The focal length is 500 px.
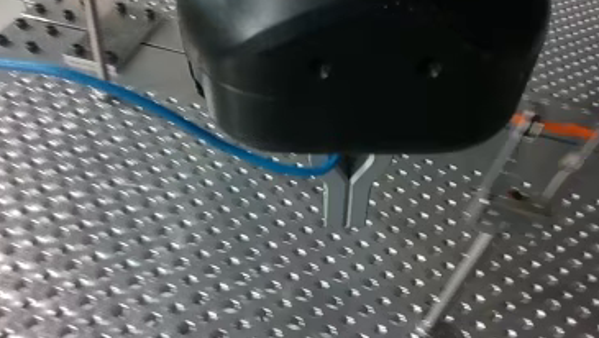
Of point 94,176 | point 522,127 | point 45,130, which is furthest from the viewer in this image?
point 45,130

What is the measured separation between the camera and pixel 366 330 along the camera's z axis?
29.6 cm

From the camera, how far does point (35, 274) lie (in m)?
0.298

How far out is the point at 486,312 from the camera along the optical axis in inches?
12.36

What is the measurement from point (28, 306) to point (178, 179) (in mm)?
124

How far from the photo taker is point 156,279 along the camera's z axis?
305mm

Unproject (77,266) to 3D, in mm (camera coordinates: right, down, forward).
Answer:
(-136, 60, 309)

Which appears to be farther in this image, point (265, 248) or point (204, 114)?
point (204, 114)

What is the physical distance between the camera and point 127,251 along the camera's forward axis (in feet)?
1.037

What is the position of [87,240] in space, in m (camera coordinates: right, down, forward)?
(-0.136, 0.046, 0.322)

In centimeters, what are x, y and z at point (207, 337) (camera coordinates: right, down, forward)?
(-5.2, 9.6, 28.2)

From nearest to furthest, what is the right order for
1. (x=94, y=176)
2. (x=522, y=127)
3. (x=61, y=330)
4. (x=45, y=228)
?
(x=522, y=127) → (x=61, y=330) → (x=45, y=228) → (x=94, y=176)

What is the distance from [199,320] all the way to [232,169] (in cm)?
12.4

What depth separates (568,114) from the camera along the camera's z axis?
478mm

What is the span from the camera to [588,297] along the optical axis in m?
0.330

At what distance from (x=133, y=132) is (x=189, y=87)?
7.1 cm

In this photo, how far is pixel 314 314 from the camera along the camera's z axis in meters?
0.303

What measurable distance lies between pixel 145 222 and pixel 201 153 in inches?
2.95

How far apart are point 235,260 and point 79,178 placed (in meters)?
0.129

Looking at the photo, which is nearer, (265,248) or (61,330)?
(61,330)

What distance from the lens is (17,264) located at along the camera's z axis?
0.992ft

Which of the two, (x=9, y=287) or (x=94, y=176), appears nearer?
(x=9, y=287)

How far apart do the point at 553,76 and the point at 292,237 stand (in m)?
0.355
